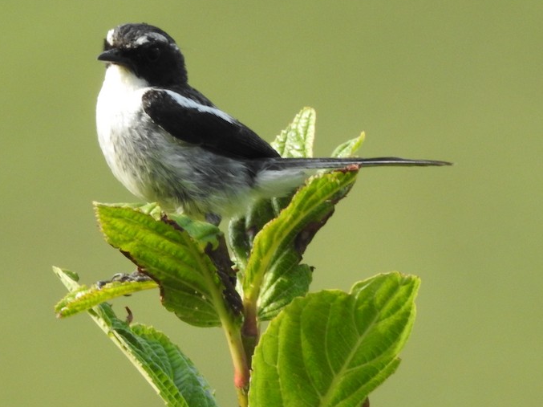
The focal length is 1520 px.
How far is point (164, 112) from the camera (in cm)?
56.1
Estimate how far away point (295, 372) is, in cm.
33.0
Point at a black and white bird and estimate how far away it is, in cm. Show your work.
Location: (188, 134)
Opposite edges: (102, 91), (448, 163)
Apparent size = sqrt((448 - 102)^2 + (163 - 91)^2) = 353 px
Physical size: about 12.8 cm
Distance from the camera = focal length * physical size / apparent size = 1520 * 12.8 / 353 = 55.1 cm
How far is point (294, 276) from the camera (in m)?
0.348
